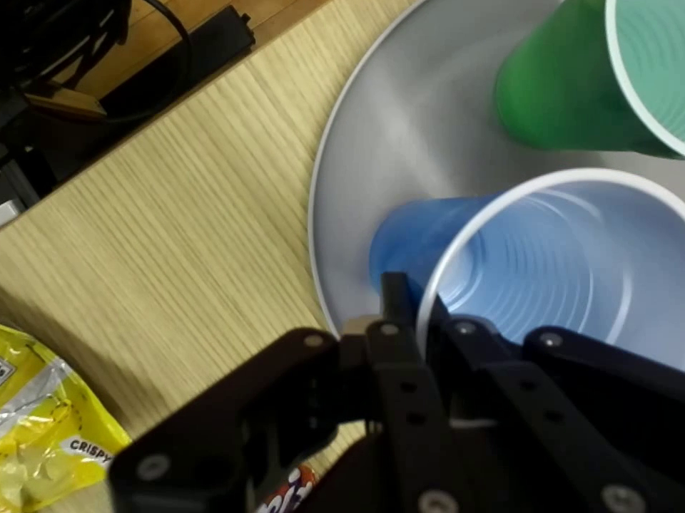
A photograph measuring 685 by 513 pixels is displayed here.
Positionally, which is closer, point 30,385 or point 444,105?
point 30,385

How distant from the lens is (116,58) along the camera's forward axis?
2.988 ft

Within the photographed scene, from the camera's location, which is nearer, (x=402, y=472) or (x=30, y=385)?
(x=402, y=472)

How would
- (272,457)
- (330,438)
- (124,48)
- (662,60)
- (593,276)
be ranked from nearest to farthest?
(272,457), (330,438), (593,276), (662,60), (124,48)

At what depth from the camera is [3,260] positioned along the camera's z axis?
25.9cm

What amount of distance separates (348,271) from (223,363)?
8.4 centimetres

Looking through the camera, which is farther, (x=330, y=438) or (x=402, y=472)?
(x=330, y=438)

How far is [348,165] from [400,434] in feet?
0.659

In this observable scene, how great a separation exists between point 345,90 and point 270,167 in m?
0.054

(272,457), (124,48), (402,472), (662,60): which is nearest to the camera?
(402,472)

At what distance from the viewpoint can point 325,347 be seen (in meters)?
0.118

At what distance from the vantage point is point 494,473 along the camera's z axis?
3.43 inches

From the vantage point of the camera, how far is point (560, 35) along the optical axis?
19.7 centimetres

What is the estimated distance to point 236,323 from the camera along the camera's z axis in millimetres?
279

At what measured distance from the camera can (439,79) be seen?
275 mm

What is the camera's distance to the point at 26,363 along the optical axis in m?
0.245

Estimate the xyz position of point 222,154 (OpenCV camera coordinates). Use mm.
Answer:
(-62, -53, 267)

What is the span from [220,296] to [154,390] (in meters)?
0.063

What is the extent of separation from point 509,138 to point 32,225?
25.3 centimetres

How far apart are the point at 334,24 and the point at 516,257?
0.147 m

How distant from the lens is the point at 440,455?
0.080 meters

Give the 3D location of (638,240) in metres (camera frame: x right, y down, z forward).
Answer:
(0.086, -0.005, 0.160)

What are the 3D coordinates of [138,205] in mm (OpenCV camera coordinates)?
(-106, -26, 264)
